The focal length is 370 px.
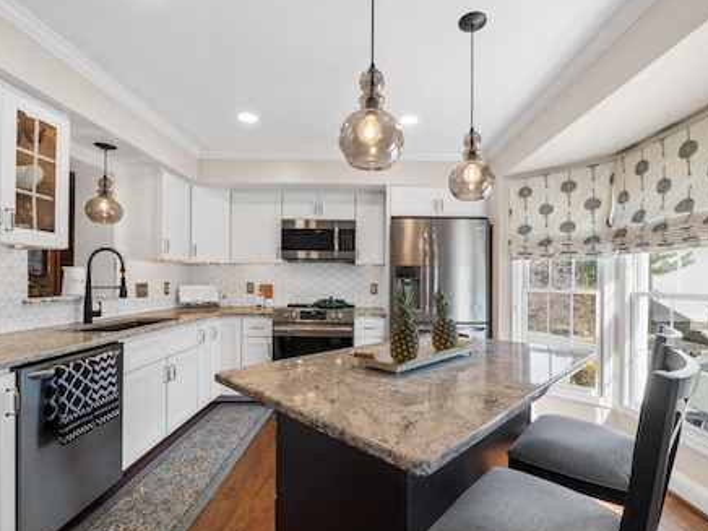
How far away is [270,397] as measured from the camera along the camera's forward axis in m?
1.05

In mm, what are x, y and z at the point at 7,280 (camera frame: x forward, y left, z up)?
(2351, 2023, -94)

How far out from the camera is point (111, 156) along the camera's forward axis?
3239 mm

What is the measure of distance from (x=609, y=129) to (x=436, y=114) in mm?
1193

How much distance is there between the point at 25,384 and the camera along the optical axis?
1712 millimetres

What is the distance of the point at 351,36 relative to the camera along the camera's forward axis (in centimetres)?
199

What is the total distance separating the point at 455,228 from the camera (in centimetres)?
349

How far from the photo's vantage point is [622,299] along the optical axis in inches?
104

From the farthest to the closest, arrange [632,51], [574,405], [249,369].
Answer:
[574,405]
[632,51]
[249,369]

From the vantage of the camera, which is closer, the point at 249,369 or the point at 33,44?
the point at 249,369

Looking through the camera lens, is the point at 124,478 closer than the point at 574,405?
Yes

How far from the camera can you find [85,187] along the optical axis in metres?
3.21

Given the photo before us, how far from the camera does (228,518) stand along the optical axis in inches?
78.7

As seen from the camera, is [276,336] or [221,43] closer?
[221,43]

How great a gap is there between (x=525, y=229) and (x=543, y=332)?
92cm

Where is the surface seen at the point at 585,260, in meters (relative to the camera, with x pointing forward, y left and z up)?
(2.93, -1.91, 0.03)

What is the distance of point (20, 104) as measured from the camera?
6.72 feet

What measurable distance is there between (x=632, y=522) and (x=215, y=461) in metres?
2.60

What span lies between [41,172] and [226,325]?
2063 millimetres

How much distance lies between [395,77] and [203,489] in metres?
2.79

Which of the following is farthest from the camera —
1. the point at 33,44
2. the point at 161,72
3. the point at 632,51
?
the point at 161,72

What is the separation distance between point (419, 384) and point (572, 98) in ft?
6.62

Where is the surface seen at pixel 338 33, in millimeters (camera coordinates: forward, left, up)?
(1973, 65, 1193)
